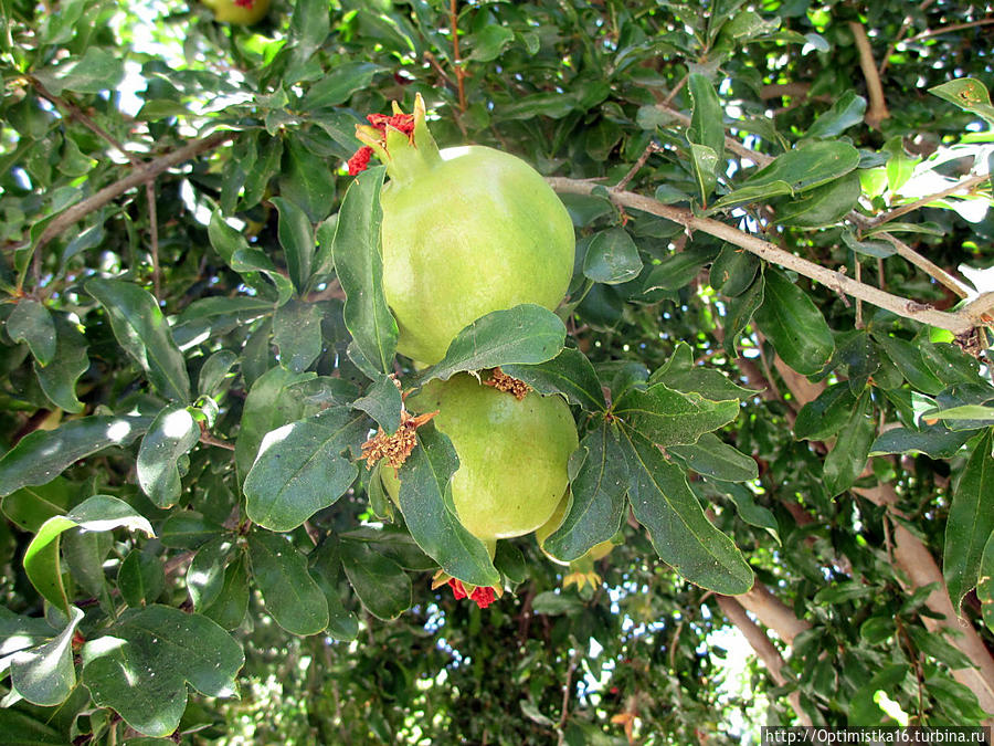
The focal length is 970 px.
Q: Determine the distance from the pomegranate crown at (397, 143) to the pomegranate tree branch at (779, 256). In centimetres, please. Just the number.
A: 15.5
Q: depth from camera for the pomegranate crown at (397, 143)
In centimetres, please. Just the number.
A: 35.9
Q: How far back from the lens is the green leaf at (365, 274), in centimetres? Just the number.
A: 33.1
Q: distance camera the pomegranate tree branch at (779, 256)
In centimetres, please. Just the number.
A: 38.2
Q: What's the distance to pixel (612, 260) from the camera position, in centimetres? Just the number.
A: 38.7
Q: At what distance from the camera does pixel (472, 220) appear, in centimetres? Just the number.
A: 33.0
